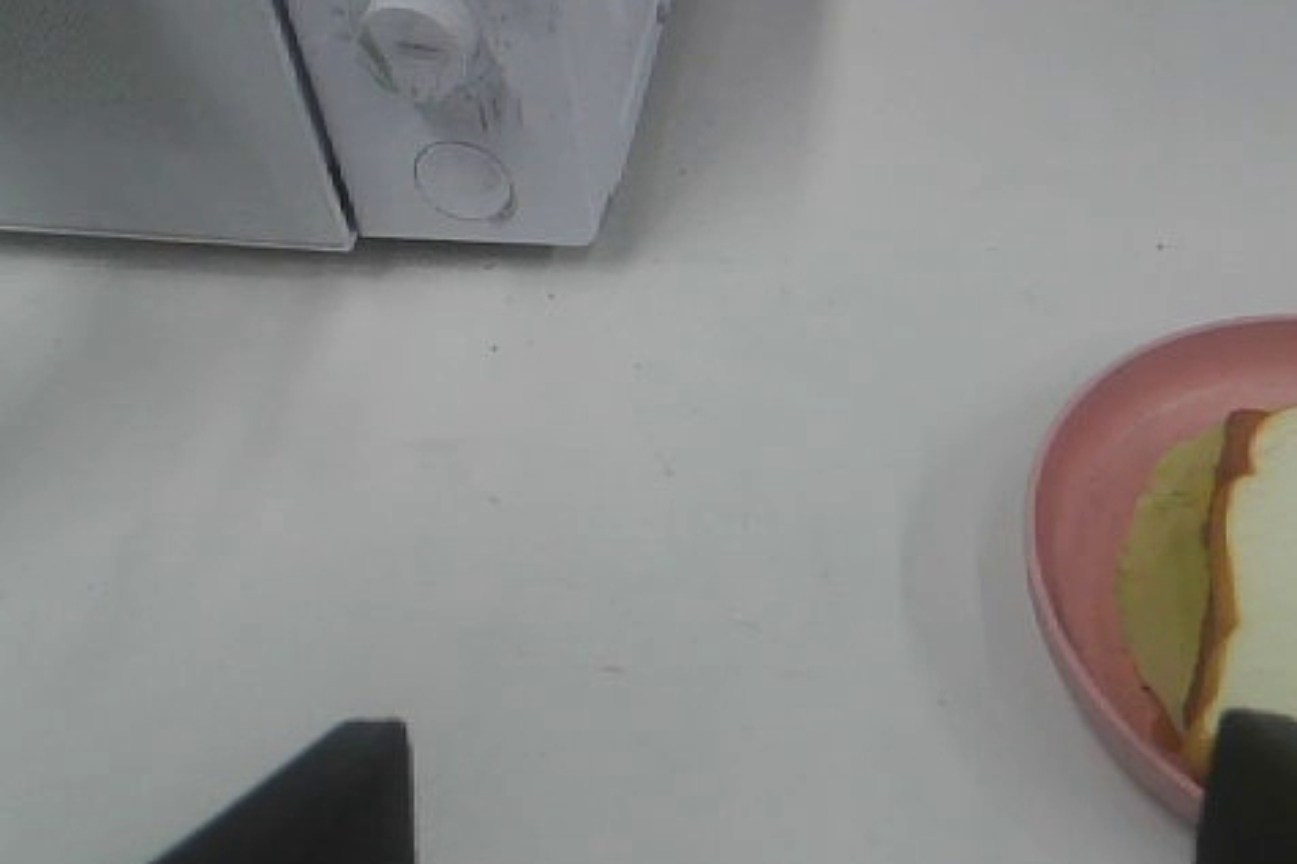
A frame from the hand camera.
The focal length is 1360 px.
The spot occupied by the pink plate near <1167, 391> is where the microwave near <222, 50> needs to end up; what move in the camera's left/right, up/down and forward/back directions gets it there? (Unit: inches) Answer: 12.8 inches to the right, 4.6 inches down, 0.1 inches back
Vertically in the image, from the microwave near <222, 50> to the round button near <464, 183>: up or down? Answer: down
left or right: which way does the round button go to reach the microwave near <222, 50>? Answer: left
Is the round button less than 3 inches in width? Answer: yes
